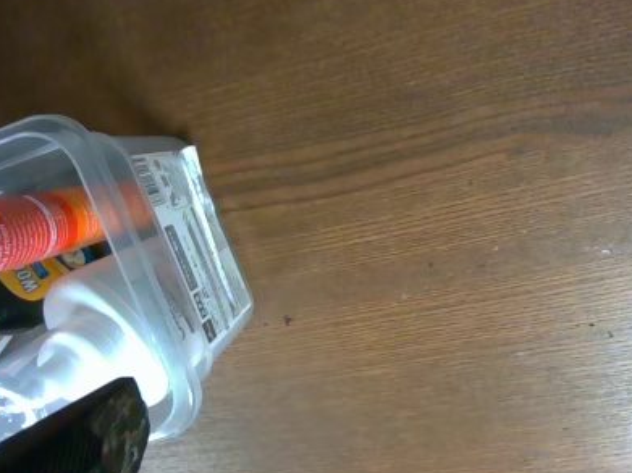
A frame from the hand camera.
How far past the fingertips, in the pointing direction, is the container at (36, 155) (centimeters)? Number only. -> 11.5
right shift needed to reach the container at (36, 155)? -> No.
